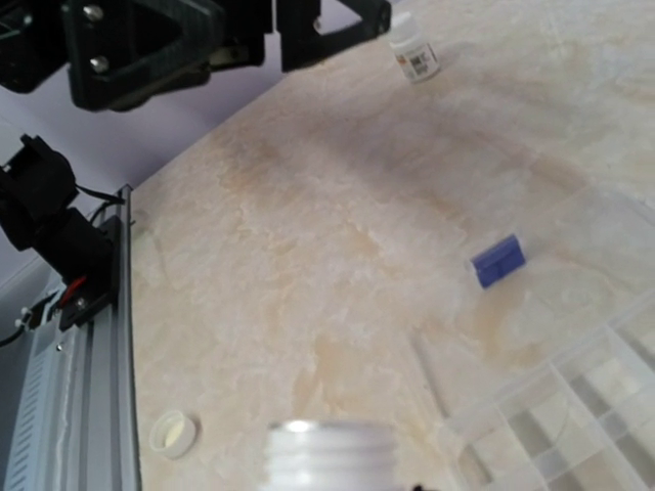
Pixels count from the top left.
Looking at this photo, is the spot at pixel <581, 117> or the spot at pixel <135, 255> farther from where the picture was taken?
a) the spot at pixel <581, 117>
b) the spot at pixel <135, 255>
b
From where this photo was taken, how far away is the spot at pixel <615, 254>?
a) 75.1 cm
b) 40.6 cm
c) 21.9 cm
c
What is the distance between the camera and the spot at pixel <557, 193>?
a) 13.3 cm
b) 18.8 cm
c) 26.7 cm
c
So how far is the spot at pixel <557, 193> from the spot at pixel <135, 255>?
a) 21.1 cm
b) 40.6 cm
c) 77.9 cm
b
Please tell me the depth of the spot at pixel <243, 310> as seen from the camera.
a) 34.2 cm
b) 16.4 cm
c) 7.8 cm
a
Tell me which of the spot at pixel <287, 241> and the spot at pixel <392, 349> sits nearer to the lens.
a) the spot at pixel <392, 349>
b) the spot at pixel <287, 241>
a
